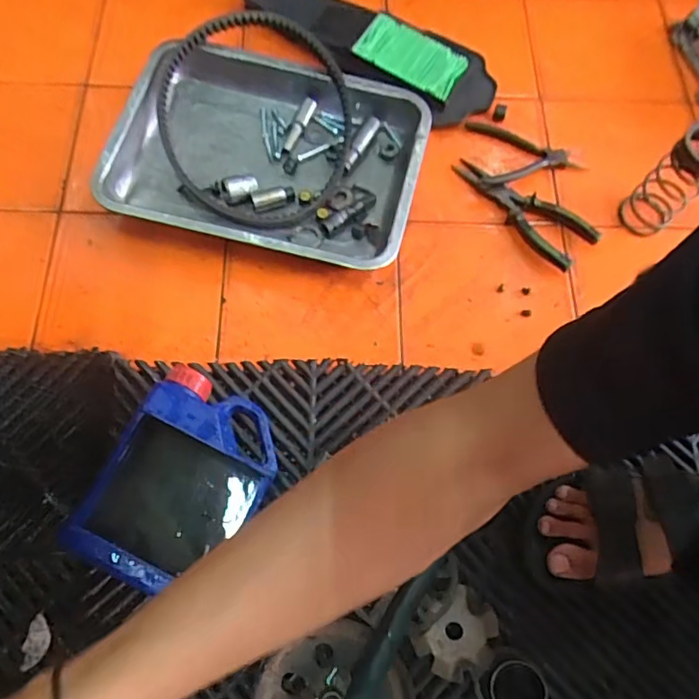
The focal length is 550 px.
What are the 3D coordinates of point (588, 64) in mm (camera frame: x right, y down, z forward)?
(359, -430, 885)

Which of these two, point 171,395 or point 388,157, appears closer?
point 171,395

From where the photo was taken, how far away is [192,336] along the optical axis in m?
0.59

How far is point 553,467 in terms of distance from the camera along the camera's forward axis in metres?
0.27

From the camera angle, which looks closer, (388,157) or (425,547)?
(425,547)

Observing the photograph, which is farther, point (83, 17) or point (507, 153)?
point (83, 17)

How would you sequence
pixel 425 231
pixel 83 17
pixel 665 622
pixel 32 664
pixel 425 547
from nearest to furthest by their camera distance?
1. pixel 425 547
2. pixel 32 664
3. pixel 665 622
4. pixel 425 231
5. pixel 83 17

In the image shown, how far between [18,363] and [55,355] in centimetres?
3.7

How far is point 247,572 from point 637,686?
1.403ft

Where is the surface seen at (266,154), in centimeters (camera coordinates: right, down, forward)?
(-10.1, -23.3, 67.3)

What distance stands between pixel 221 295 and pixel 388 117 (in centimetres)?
30.2

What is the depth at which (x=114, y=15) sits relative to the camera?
0.82 meters

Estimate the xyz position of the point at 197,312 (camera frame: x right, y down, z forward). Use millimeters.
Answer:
(-166, -40, 597)

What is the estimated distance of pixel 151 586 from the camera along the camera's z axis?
42.7 centimetres

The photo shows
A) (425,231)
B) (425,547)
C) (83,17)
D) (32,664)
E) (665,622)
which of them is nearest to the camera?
(425,547)

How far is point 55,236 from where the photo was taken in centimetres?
62.5

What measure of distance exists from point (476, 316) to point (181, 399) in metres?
0.33

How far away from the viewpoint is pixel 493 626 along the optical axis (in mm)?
483

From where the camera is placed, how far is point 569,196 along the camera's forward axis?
70.3cm

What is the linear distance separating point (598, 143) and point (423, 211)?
249 millimetres

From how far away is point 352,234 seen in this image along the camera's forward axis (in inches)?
25.33

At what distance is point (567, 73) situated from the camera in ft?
2.90

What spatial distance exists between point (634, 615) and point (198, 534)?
405 mm
